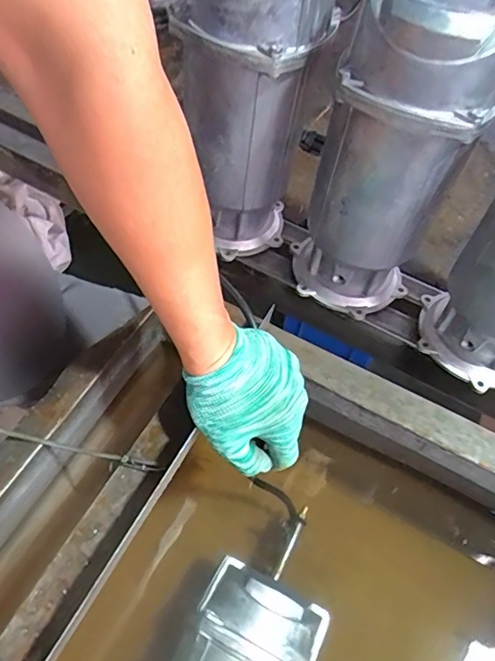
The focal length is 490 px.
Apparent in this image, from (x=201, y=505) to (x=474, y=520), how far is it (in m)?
0.309

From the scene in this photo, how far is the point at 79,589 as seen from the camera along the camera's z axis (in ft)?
1.234

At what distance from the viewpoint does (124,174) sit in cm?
27.4

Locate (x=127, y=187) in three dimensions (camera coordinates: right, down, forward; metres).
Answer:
(-0.068, -0.081, 0.279)

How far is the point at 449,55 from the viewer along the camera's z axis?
0.351 meters

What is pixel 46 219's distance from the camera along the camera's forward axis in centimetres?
133.7

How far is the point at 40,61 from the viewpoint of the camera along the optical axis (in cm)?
23.9

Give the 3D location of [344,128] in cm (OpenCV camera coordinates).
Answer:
(7.9, -16.6, 41.7)

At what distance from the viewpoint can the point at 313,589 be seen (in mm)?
559

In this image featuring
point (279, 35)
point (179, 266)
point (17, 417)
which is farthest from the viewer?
point (17, 417)

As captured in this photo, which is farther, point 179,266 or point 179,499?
point 179,499

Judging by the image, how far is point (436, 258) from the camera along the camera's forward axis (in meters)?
0.652

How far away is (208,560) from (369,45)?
523 mm

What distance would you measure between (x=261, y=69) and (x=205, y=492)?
1.513 feet

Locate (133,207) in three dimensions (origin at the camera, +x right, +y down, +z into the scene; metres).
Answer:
(-0.067, -0.072, 0.289)

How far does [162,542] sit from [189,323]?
12.54 inches

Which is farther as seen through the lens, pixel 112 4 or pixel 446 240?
pixel 446 240

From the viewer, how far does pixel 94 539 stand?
397 mm

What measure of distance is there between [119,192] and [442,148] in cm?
25.7

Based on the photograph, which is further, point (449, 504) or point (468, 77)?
point (449, 504)

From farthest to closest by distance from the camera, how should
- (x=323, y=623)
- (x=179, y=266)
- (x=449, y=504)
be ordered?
1. (x=449, y=504)
2. (x=323, y=623)
3. (x=179, y=266)

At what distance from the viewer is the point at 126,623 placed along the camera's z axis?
51.5 cm

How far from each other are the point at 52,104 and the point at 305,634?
484 mm
